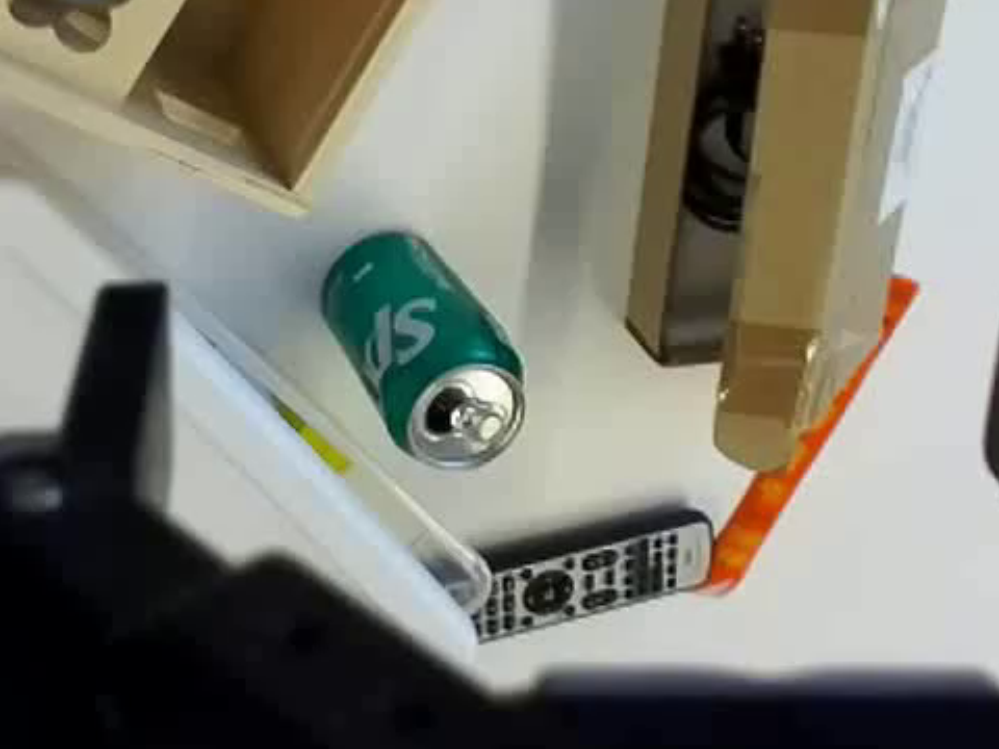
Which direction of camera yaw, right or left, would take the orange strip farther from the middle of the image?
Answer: left
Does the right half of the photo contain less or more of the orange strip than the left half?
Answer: more
